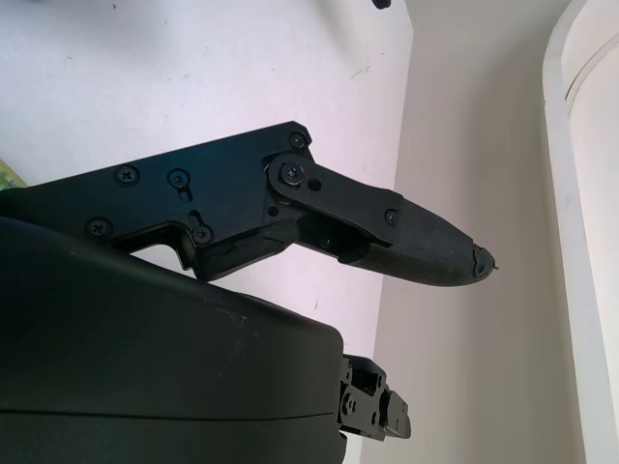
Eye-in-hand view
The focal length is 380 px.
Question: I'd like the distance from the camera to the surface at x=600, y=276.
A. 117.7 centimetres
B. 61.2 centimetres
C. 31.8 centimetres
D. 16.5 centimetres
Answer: B

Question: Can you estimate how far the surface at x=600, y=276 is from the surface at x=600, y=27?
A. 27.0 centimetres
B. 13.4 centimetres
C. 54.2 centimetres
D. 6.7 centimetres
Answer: C

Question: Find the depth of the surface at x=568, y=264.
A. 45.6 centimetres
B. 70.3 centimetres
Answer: A

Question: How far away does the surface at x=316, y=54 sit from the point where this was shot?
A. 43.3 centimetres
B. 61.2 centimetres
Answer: A

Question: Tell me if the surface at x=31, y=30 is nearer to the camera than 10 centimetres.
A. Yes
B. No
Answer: B

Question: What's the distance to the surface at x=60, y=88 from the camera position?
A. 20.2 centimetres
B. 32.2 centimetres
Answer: A

